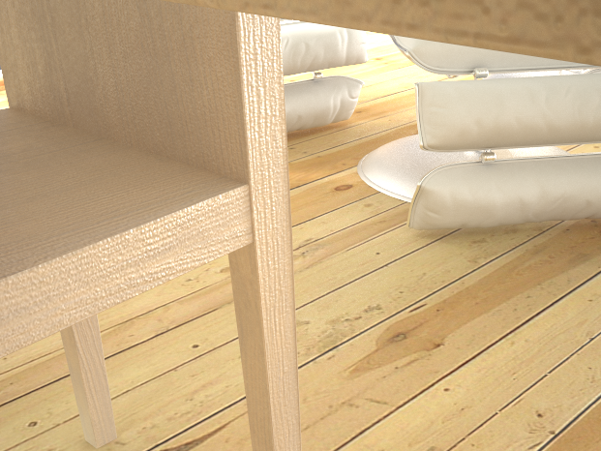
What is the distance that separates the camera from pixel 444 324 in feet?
4.47

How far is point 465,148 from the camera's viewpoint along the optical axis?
1620 mm

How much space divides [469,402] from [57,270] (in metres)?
0.77

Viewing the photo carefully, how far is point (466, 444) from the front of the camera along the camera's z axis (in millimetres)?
1077

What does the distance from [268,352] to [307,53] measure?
1.54 m

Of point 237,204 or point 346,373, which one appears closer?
point 237,204

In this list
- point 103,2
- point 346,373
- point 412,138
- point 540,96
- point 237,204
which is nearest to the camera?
point 237,204

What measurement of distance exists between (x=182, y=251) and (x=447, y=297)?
0.91 meters

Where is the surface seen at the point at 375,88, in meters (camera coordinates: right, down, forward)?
(0.24, -0.45, 2.84)

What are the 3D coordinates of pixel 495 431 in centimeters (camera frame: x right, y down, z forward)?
(24, 26, 111)

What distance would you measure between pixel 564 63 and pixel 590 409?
783 mm

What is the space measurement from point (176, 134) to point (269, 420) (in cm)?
26

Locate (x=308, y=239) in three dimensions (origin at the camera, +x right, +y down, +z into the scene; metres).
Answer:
(0.01, 0.03, 1.67)

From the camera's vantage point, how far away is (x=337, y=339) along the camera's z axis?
51.6 inches

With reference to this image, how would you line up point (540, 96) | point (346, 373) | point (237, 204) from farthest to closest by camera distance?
point (540, 96) > point (346, 373) > point (237, 204)

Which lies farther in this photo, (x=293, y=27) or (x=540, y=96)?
(x=293, y=27)

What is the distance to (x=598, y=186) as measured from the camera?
65.8 inches

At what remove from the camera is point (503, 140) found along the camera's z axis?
5.26ft

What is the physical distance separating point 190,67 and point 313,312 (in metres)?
0.80

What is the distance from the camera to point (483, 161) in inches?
64.5

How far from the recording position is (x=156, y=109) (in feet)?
2.27

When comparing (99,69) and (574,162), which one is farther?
(574,162)

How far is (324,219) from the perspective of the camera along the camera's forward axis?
177 cm
